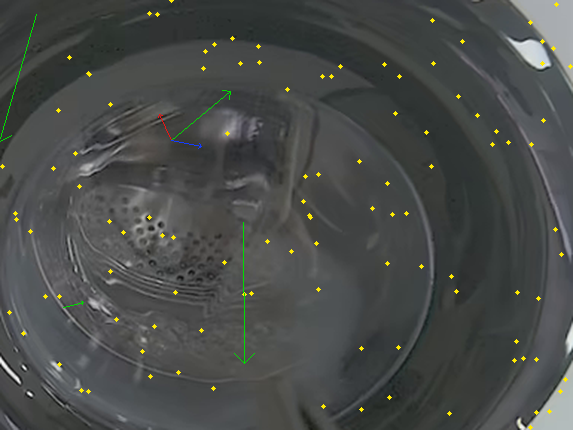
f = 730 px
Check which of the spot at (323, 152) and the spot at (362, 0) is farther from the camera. the spot at (323, 152)
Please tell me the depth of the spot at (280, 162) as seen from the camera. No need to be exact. approx. 498 millimeters
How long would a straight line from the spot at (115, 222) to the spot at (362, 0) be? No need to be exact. approx. 222 millimeters
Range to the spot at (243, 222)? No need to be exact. approx. 525 millimeters
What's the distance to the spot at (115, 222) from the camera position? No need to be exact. approx. 512 millimeters
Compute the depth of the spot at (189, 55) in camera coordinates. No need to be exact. approx. 427 millimeters
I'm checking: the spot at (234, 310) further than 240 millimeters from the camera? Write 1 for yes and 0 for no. 1
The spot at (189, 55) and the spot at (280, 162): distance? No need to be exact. approx. 104 millimeters
